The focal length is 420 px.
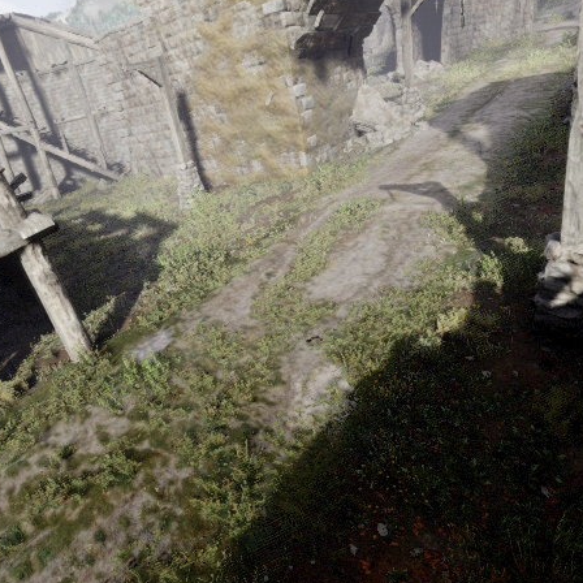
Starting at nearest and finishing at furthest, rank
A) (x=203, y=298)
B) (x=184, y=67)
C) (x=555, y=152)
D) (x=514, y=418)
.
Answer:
(x=514, y=418)
(x=203, y=298)
(x=555, y=152)
(x=184, y=67)

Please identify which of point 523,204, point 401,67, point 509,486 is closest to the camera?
point 509,486

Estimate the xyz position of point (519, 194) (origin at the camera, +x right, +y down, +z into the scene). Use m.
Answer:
(5.11, -2.23, 9.78)

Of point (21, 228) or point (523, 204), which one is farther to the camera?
point (523, 204)

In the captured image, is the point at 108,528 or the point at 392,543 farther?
the point at 108,528

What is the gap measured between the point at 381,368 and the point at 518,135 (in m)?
10.1

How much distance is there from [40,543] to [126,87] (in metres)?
18.9

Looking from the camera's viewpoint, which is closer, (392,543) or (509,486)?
(392,543)

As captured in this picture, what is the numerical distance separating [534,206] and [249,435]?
7815 mm

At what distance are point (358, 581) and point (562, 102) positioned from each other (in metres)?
17.2

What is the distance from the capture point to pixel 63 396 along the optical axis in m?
6.16

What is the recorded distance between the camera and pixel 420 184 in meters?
11.3

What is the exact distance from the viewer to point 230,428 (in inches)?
206

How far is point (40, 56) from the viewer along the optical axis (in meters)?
22.1

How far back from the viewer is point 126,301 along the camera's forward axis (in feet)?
31.3

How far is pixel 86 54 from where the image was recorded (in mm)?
22303

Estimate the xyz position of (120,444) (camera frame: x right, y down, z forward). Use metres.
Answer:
(-2.22, 1.95, 5.36)

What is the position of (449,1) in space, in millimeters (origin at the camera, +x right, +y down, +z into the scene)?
(9784, -18106, 25478)

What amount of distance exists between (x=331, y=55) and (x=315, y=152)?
3693 millimetres

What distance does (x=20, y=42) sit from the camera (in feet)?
70.9

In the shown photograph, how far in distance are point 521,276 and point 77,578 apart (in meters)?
6.83

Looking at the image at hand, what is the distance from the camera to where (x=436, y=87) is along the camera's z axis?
22.3 meters

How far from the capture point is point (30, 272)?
6.53m
